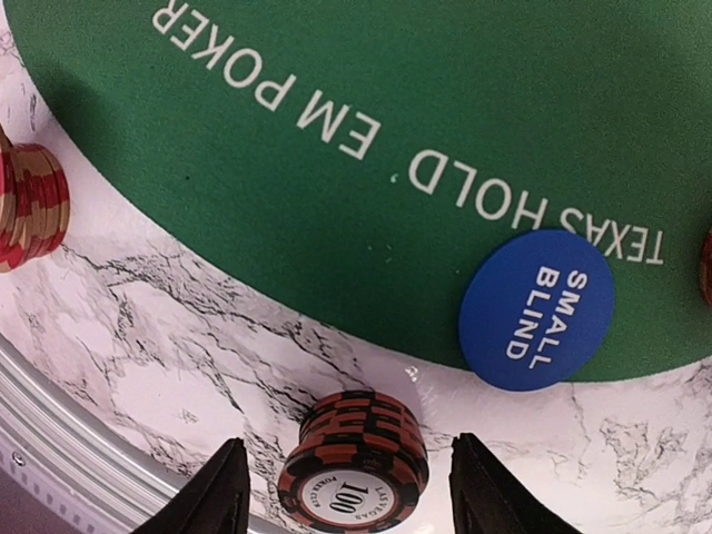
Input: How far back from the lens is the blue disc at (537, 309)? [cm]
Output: 9.4 centimetres or so.
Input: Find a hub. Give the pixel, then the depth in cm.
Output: I can't see the hub here.
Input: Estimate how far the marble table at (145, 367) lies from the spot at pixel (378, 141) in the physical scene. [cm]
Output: Somewhere around 10.4 centimetres.
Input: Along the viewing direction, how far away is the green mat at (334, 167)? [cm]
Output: Roughly 9.1 centimetres.
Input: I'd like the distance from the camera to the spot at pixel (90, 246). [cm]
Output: About 10.4 centimetres.
